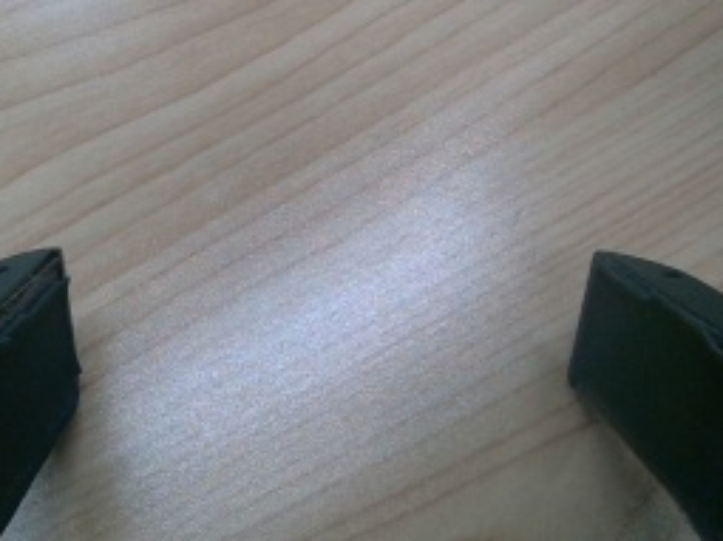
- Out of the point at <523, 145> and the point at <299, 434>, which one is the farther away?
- the point at <523, 145>
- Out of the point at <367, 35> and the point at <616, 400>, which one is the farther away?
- the point at <367, 35>
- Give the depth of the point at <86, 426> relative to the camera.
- about 9.3 cm
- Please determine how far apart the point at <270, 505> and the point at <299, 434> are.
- about 1.2 cm
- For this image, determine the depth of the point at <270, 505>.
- about 9.2 cm
